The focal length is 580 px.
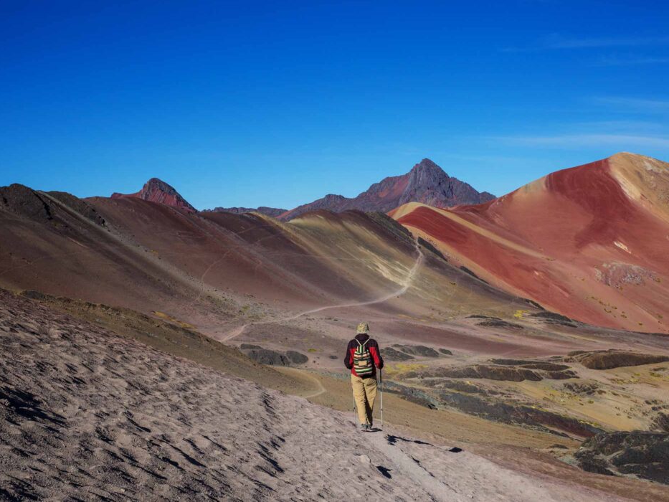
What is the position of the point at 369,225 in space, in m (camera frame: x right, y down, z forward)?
(3.86, -2.78, 63.24)

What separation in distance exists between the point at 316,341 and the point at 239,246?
776 inches

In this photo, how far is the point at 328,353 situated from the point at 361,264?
25139 mm

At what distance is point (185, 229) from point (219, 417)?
4062 centimetres

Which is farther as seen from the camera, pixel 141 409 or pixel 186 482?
pixel 141 409

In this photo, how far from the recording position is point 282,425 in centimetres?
972

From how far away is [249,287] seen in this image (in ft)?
136

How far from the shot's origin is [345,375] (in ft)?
70.3

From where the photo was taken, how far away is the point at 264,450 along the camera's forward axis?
7.95 metres

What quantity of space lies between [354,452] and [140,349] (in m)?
5.58

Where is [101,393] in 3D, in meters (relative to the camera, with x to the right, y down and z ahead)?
(-3.16, 1.93, 8.02)

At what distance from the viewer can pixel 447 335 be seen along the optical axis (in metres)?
37.0

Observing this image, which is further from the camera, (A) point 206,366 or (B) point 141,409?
(A) point 206,366

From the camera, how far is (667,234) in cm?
7089

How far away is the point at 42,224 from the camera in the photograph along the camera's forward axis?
119 ft

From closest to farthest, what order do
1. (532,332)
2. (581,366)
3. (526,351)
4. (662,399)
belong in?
(662,399)
(581,366)
(526,351)
(532,332)

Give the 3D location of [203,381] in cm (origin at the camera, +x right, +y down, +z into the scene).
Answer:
(-251, 252, 1130)

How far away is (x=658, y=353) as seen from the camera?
3550cm

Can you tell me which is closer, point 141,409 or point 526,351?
point 141,409

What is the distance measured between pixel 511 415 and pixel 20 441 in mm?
15784

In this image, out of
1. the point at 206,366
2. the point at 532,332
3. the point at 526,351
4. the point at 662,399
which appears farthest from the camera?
the point at 532,332

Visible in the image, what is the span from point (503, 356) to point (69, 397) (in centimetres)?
2773

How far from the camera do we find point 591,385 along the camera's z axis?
2454cm
